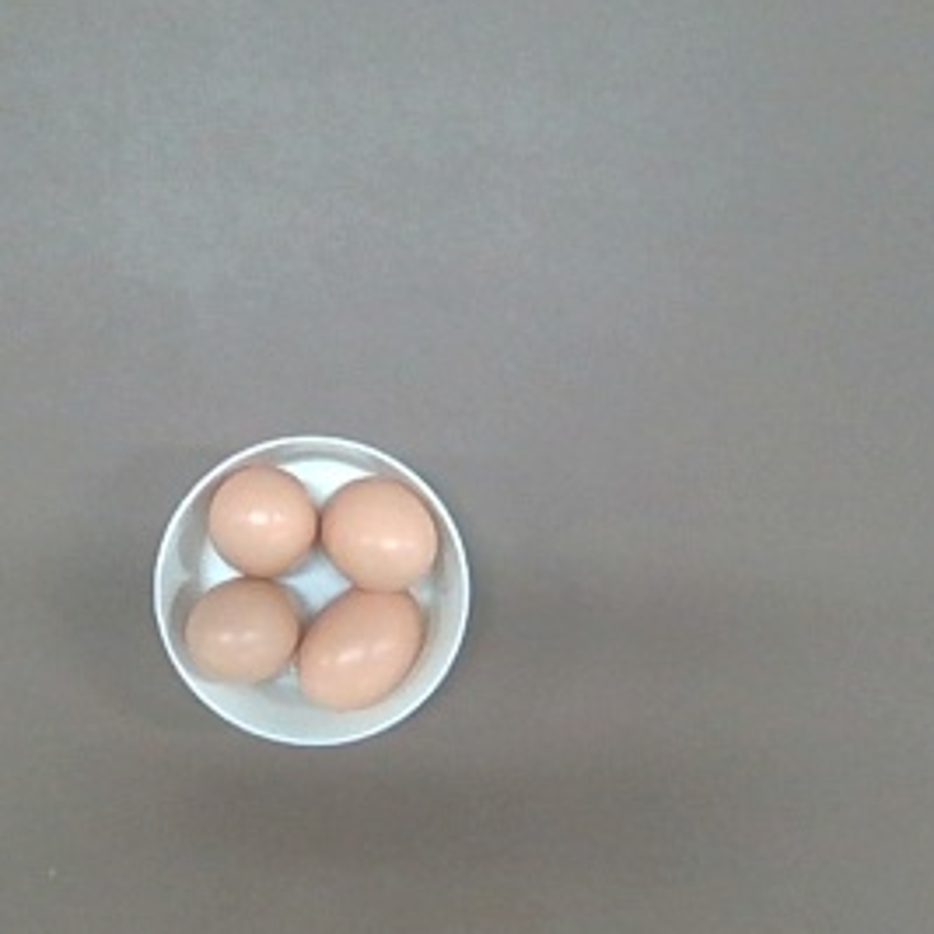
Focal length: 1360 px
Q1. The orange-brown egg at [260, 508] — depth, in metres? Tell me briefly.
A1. About 0.503 m from the camera.

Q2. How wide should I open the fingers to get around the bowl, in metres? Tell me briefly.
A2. 0.120 m, roughly.

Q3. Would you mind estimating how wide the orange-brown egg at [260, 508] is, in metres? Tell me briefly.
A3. Close to 0.040 m.

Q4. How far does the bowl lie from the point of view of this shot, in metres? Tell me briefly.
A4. It's 0.539 m away.

